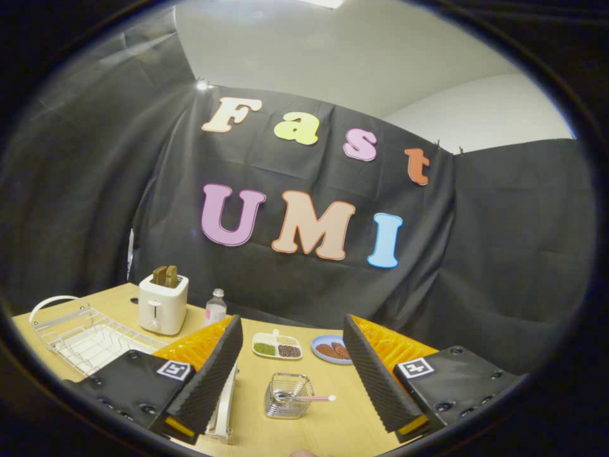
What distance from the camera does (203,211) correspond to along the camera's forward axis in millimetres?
922

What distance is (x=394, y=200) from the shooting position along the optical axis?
106.8 centimetres

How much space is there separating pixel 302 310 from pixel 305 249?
0.33 meters

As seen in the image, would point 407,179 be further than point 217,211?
Yes

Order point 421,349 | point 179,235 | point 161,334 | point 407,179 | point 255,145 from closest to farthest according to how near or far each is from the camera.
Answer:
point 421,349
point 161,334
point 179,235
point 255,145
point 407,179

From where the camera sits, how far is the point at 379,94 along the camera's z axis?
1.97m

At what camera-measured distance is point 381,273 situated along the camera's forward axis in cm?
96.5

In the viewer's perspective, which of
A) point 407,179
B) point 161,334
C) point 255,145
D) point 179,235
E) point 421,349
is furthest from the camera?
point 407,179

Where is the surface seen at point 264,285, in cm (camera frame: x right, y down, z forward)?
(-18.2, 29.8, 90.8)

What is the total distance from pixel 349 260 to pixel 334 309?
27.8cm

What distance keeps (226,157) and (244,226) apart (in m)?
0.44

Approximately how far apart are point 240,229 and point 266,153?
475 millimetres

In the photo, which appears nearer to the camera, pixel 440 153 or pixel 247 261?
pixel 247 261

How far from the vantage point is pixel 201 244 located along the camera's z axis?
900 mm

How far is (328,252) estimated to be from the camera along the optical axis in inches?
37.66

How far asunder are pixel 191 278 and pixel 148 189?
1.985 feet

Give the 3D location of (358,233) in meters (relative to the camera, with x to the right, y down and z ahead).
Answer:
(0.268, 0.029, 1.000)

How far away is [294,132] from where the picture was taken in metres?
1.05

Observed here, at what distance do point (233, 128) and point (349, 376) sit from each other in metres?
1.38

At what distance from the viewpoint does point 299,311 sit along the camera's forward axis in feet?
2.97

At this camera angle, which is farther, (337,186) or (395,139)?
(395,139)

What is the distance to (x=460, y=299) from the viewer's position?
0.80 m

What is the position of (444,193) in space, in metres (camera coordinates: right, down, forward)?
(0.896, -0.264, 1.094)
